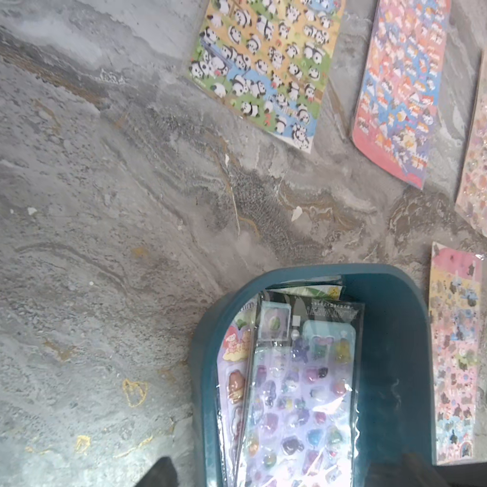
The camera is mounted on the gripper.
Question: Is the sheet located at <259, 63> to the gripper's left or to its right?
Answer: Left

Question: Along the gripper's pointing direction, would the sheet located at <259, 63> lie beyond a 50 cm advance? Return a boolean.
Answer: False

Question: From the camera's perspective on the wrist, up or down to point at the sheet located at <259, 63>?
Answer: Up

